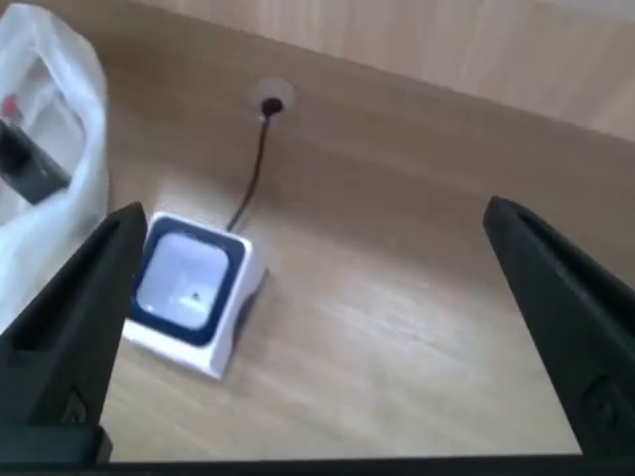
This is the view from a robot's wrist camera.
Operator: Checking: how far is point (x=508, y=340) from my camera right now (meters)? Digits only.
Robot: 0.39
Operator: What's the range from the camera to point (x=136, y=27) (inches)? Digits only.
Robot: 21
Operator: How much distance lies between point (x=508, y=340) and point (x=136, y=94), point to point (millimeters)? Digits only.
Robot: 469
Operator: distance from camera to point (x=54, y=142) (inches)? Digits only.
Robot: 18
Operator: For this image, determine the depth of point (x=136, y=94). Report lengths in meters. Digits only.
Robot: 0.49
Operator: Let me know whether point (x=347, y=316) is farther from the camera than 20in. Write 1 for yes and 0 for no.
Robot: 0
